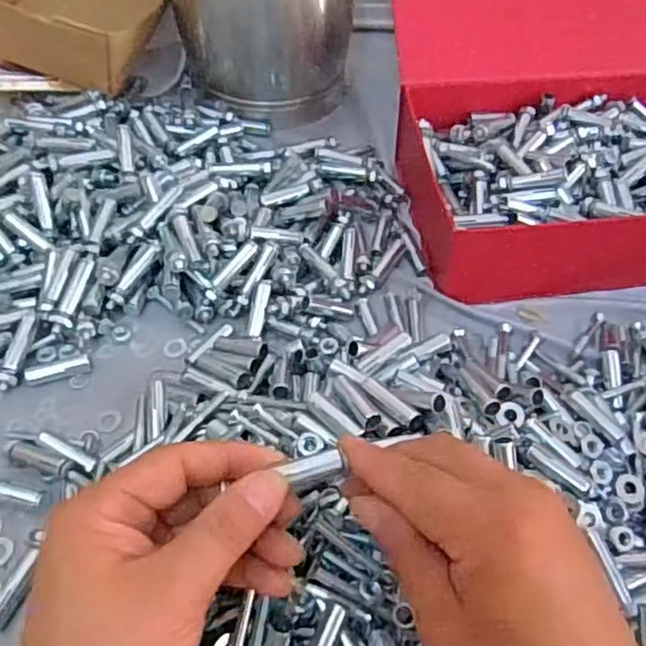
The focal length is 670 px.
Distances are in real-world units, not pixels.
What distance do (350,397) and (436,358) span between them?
0.100 m

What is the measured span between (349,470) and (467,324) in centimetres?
21.7

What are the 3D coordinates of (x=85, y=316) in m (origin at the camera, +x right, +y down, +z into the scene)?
(-0.160, -0.004, 0.474)

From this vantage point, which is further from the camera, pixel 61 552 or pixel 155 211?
pixel 155 211

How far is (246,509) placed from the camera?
27.6 centimetres

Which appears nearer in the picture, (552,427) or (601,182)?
(552,427)

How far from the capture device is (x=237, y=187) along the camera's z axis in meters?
0.548

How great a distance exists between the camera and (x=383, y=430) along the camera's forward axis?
363 millimetres

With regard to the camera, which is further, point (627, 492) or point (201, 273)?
point (201, 273)

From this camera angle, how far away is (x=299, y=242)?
507 millimetres

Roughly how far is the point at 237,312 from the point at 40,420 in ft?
0.469

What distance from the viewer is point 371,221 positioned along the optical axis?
547 mm

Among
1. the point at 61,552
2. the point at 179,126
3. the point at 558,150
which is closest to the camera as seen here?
the point at 61,552

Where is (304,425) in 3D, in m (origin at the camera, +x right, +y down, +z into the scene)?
(-0.009, 0.056, 0.372)

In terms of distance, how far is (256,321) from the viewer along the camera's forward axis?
1.540 ft

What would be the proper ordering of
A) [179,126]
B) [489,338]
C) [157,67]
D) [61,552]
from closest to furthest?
[61,552]
[489,338]
[179,126]
[157,67]

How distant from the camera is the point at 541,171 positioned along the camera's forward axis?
0.489 m

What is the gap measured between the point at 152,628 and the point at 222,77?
50.1 centimetres

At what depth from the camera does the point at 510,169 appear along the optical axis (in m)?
0.508

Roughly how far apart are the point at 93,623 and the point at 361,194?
398 mm

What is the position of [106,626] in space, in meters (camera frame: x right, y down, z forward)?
(-0.074, 0.106, 0.244)

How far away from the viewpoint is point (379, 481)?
0.280 metres

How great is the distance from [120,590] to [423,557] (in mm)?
112
